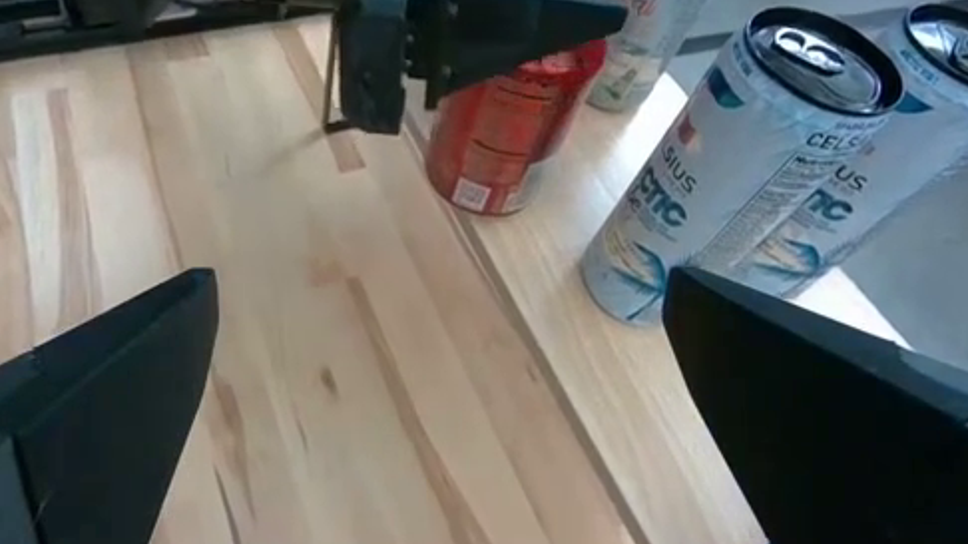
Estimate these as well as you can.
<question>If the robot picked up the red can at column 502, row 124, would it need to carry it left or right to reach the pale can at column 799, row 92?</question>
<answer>Right</answer>
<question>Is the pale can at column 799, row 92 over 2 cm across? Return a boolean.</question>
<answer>True</answer>
